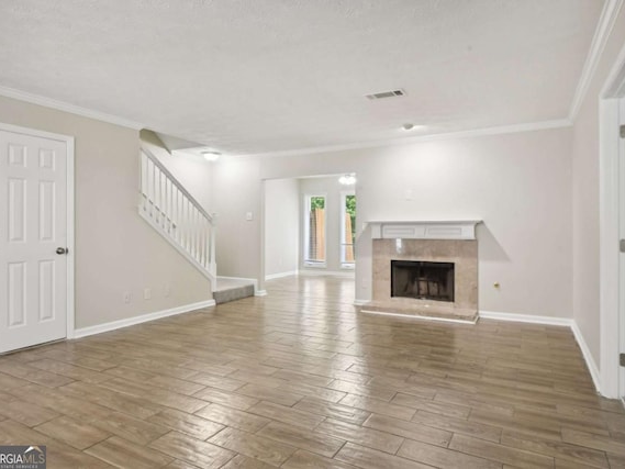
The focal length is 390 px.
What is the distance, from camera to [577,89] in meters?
3.77

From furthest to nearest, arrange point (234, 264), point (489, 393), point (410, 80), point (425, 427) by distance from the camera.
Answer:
point (234, 264) → point (410, 80) → point (489, 393) → point (425, 427)

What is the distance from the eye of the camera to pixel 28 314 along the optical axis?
13.7ft

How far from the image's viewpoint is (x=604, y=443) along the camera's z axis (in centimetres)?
217

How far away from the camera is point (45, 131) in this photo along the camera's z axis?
4285 millimetres

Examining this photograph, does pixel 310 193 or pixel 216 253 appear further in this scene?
pixel 310 193

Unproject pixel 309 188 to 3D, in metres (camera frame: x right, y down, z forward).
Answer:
(-0.08, -1.26, 10.68)

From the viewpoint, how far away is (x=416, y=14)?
253 centimetres

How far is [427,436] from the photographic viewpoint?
90.2 inches

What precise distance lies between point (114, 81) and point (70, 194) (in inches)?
59.3

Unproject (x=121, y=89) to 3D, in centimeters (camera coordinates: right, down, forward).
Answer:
(-189, -144, 396)

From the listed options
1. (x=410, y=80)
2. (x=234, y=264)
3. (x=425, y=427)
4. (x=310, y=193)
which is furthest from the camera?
(x=310, y=193)

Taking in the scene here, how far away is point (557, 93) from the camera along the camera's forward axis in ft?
12.8

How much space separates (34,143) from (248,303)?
3670 millimetres

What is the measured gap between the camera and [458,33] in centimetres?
275

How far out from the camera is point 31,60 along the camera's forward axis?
10.9 ft

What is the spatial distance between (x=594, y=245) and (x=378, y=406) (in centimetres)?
217

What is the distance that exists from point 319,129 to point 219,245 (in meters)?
3.53

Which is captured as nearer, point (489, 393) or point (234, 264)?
point (489, 393)

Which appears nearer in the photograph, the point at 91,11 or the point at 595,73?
the point at 91,11

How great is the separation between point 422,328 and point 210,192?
4905 mm

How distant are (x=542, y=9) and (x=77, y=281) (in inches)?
200

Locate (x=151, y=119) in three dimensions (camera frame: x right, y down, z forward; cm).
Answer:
(-203, -145, 501)
